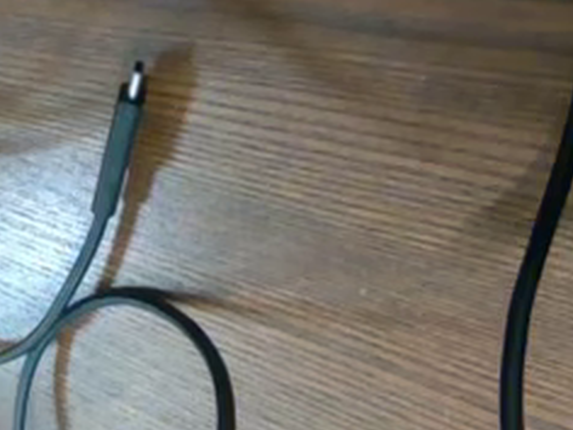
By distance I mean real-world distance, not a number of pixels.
Prompt: How long would a straight line from pixel x=384, y=421 to pixel x=23, y=15 be?
Response: approx. 5.4 in

Prompt: Distance between pixel x=76, y=81 and pixel x=290, y=385 please
Response: approx. 3.7 in

Prompt: What is the depth value of pixel x=384, y=421?
Response: approx. 7.1 in

Prompt: How far does pixel x=290, y=385 lie from the point of view of this shot?
Response: approx. 7.6 in

Prompt: what is distance of pixel x=23, y=15 to the camera
Response: approx. 8.0 in

Prompt: How far is pixel x=248, y=343 to pixel x=280, y=241?
Response: approx. 1.2 in

Prompt: please estimate depth for pixel x=280, y=241
Response: approx. 7.2 in

Prompt: camera to pixel x=321, y=149 distance pls
Response: approx. 6.7 in

